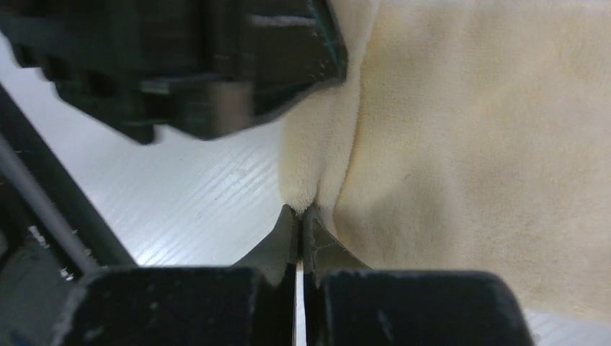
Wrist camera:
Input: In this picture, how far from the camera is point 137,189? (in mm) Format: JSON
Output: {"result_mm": 183}
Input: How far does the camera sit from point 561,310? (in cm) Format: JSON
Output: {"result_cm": 13.9}
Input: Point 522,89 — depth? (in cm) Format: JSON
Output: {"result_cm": 13.6}
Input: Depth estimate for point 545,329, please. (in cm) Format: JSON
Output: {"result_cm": 14.3}
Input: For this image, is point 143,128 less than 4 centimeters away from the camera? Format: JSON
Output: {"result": false}
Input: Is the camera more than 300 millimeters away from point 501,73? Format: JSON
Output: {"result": false}
